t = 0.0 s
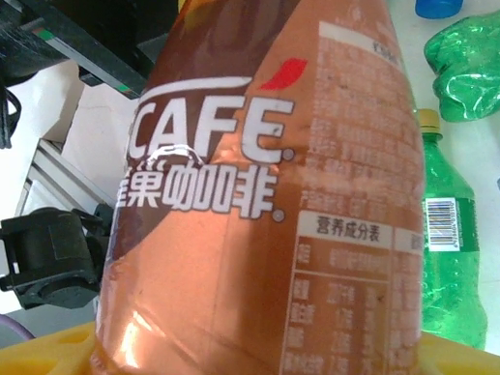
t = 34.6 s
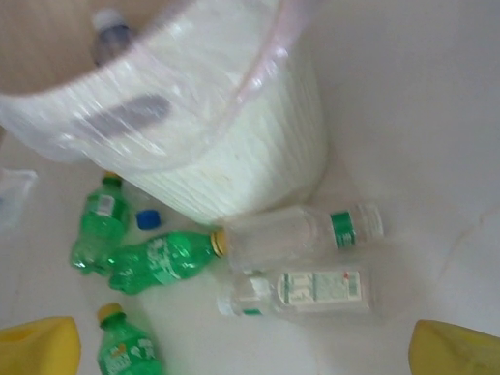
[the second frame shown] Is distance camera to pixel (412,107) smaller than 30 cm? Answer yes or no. no
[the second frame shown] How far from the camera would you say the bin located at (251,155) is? ~32.7 cm
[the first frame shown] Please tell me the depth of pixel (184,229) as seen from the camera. ~6.0 cm
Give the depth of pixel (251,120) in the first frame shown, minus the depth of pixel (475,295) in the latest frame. -29.1 cm
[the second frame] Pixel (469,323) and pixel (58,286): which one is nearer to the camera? pixel (469,323)
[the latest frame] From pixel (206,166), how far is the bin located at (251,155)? ~4.1 cm
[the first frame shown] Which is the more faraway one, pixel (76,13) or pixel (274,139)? pixel (76,13)
